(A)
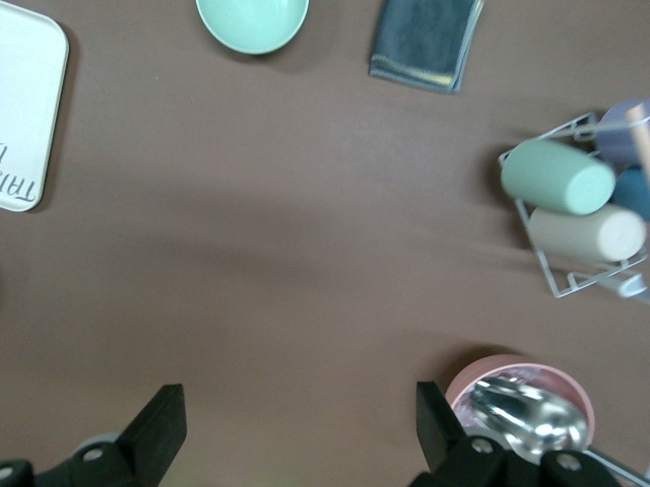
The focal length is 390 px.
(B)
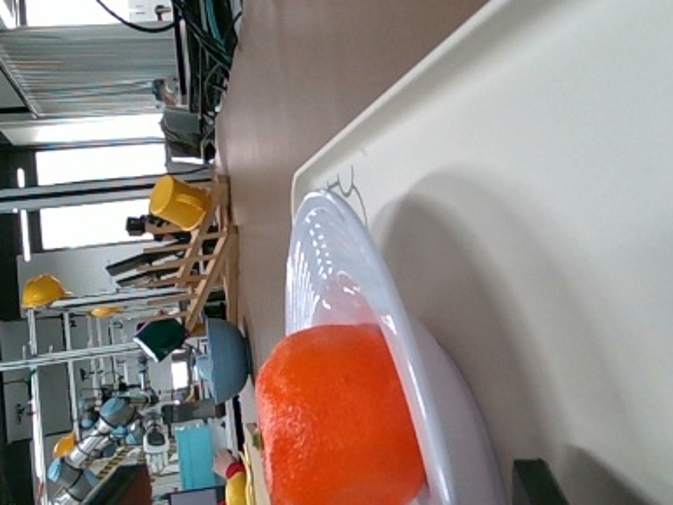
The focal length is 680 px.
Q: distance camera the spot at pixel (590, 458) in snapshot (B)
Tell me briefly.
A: Somewhere near 14.8 centimetres.
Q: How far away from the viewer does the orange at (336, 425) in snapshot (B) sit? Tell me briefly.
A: 22.2 centimetres.
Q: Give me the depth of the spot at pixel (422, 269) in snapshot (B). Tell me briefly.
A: About 24.0 centimetres from the camera.
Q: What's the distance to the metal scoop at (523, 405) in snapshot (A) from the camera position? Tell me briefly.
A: Looks like 53.6 centimetres.
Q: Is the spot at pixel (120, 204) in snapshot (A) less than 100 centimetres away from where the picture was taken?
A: Yes.
